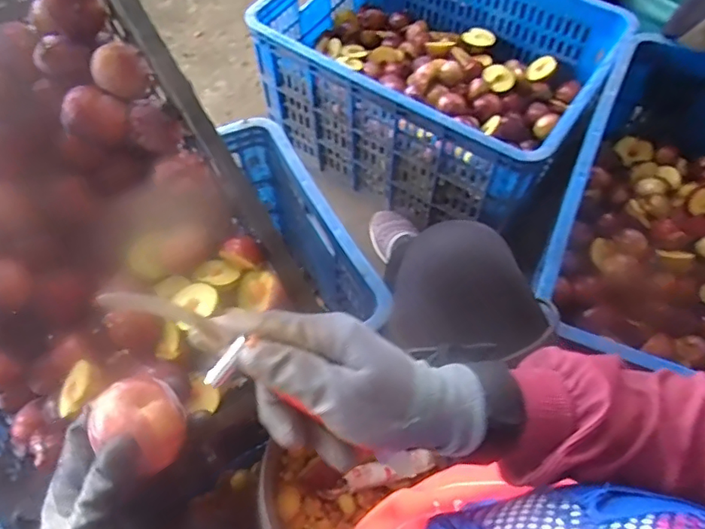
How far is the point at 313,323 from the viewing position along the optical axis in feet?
1.00

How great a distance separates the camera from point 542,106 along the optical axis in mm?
968

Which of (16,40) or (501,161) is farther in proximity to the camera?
(501,161)

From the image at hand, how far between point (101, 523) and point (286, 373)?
12.4 cm

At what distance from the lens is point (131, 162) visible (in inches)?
22.07

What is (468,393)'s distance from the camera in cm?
30.6

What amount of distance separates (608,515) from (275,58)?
82.6 cm

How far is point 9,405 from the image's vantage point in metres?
0.60

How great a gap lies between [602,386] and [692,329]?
23.18 inches

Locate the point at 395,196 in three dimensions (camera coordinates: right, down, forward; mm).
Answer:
(81, -130, 1045)

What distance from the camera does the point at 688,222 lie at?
0.87 metres

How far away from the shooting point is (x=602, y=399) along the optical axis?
0.31 metres

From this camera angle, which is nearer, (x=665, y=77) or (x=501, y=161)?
(x=501, y=161)

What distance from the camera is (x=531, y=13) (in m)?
0.97

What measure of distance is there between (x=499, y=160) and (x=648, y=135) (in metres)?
0.44

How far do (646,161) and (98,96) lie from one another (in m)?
0.84

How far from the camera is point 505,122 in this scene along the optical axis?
3.072 ft

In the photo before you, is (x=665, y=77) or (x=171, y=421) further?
(x=665, y=77)

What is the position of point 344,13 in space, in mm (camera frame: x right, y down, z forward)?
(-18, -514, 1113)

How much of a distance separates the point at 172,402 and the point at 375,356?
0.12m

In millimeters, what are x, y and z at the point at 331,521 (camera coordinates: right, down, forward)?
(-26, 304, 649)

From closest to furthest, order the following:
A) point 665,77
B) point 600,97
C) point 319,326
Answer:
point 319,326 < point 600,97 < point 665,77

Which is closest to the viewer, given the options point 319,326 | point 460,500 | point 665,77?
point 319,326
